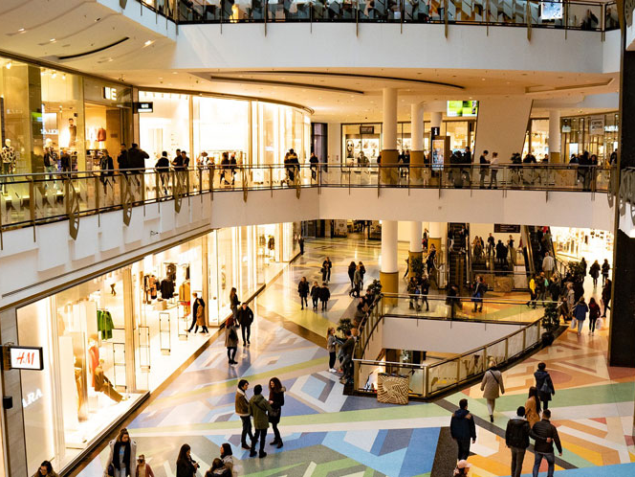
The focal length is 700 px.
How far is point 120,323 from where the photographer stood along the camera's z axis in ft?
45.1

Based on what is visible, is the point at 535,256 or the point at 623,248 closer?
the point at 623,248

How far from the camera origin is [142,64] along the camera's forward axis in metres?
17.0

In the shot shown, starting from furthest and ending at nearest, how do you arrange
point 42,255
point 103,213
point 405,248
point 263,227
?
1. point 405,248
2. point 263,227
3. point 103,213
4. point 42,255

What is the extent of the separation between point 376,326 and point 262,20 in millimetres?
9095

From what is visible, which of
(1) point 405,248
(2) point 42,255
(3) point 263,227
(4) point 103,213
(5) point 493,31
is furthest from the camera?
(1) point 405,248

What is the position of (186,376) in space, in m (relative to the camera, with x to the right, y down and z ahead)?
(-2.91, 3.06, 15.45)

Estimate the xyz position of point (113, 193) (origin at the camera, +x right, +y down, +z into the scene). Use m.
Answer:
(-3.42, -0.74, 11.68)

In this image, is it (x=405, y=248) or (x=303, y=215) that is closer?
(x=303, y=215)

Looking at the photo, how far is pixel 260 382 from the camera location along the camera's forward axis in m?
14.8

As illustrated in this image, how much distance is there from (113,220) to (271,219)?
27.0 ft

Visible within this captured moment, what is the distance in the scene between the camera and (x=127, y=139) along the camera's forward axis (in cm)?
1941

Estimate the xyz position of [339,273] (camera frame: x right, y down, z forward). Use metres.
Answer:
(0.96, 1.50, 30.10)

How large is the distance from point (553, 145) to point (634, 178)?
2417 centimetres

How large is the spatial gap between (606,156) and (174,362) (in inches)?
1215

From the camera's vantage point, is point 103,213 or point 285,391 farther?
point 285,391

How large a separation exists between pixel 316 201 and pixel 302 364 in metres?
6.18

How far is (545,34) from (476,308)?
8025 millimetres

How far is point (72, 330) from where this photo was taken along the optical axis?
11577 mm

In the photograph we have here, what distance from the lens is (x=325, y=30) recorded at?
56.1 ft

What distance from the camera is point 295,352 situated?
57.6ft

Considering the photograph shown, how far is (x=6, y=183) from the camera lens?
847cm

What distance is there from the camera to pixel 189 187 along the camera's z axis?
1602cm
